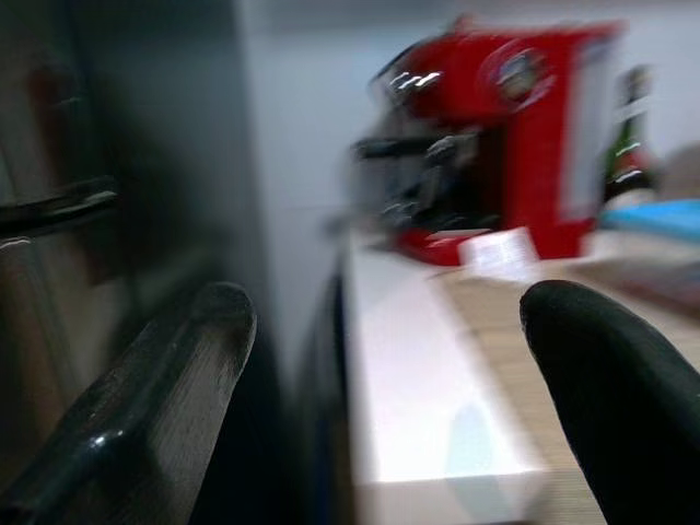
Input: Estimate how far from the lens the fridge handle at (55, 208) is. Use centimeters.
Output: 20.2 cm
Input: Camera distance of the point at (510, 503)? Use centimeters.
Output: 23.3 cm
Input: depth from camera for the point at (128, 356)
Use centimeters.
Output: 6.8 cm
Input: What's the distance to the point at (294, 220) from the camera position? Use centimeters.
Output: 80.0 cm
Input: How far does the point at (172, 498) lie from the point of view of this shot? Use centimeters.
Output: 6.6 cm
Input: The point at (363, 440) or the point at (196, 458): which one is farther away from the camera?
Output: The point at (363, 440)
